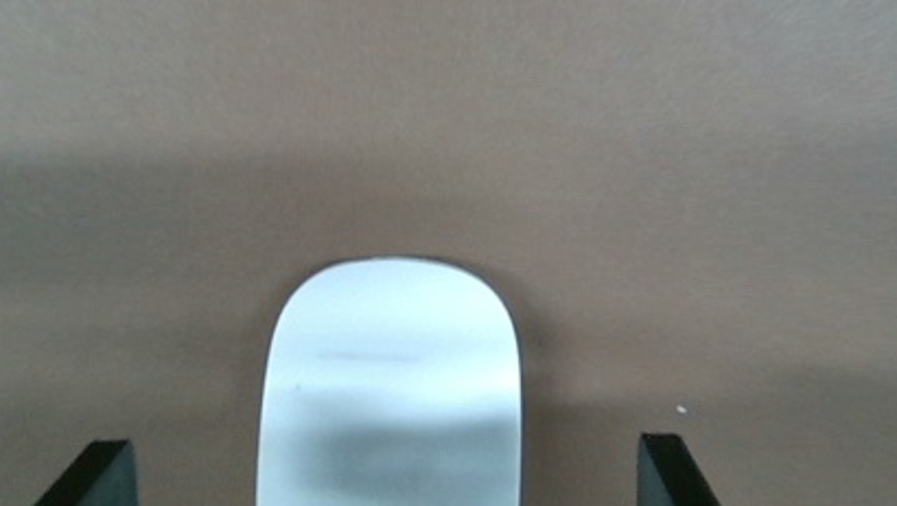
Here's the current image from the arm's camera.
Prompt: Gripper-to-mouse @ column 390, row 458 alignment offset, please. [millimetres]
Response: Left 2 mm and down 12 mm.

Prompt: How much reach is still needed along the approach axis to get level with the mouse @ column 390, row 458 (millimetres)?
Response: 23 mm.

